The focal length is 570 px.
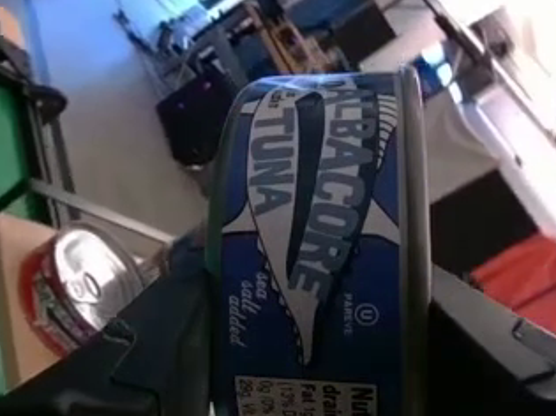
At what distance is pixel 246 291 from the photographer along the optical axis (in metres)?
0.087

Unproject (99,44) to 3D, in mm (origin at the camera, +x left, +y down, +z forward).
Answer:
(1060, -968, 3334)

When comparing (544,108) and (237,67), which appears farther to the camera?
(544,108)

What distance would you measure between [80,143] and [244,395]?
261.0 centimetres

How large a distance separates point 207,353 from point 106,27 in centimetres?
384.8

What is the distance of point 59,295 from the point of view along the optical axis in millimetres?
323

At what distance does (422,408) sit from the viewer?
3.34 inches

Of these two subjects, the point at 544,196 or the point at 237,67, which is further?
the point at 544,196

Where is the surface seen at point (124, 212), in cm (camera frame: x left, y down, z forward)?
(68.7, 1.9, 255.3)

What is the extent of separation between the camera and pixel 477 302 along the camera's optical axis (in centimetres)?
8.2

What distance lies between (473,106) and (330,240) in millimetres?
4999

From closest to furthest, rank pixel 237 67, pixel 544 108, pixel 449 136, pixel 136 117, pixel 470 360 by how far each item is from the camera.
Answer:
pixel 470 360, pixel 136 117, pixel 237 67, pixel 544 108, pixel 449 136

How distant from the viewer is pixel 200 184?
3566 millimetres

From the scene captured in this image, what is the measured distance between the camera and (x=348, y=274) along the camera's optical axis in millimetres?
84

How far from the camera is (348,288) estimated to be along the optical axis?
0.083 metres

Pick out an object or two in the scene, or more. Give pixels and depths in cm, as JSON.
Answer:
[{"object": "blue-labelled tuna can", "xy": [311, 272], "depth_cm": 8.5}, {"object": "labelled side wall", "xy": [302, 184], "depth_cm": 8.8}]

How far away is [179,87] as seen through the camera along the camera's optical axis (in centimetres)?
391.3

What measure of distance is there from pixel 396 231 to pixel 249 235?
0.022m
